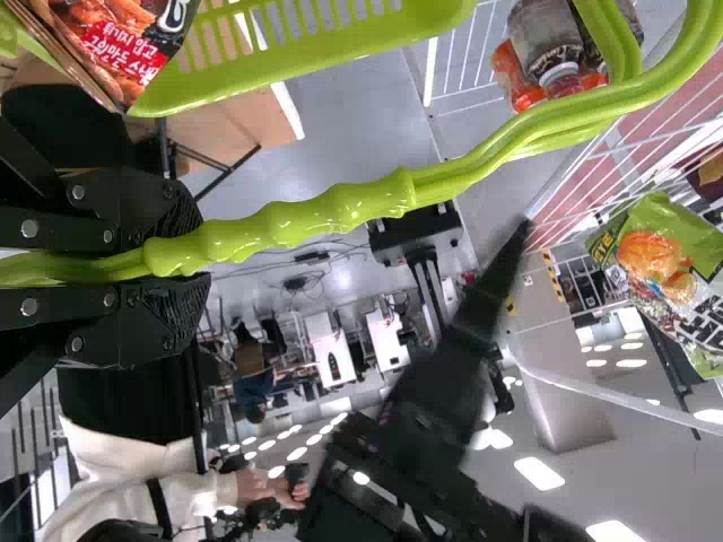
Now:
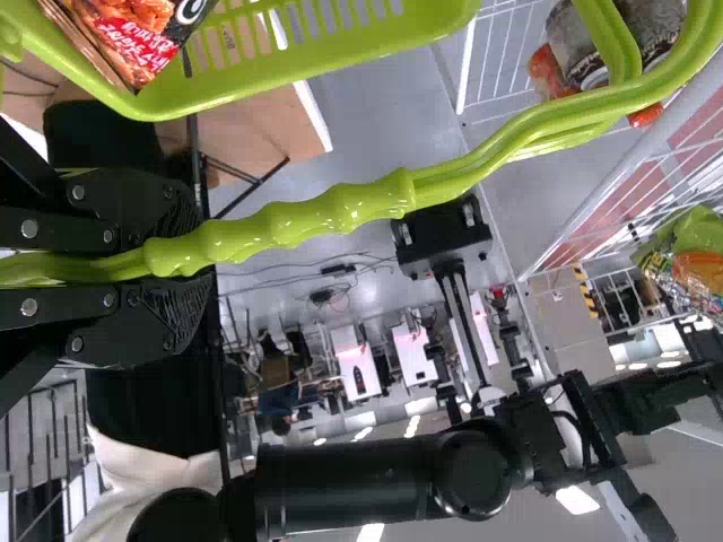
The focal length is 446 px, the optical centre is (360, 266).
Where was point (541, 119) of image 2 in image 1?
moved
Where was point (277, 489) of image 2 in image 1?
moved
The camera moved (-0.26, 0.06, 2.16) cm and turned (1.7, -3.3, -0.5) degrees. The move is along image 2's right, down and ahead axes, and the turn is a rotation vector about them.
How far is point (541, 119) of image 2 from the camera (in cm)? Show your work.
In image 1: it moved, so can't triangulate
Estimated depth ≈ 17.2 cm
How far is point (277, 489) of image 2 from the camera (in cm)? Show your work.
In image 1: it moved, so can't triangulate
Estimated depth ≈ 37.0 cm
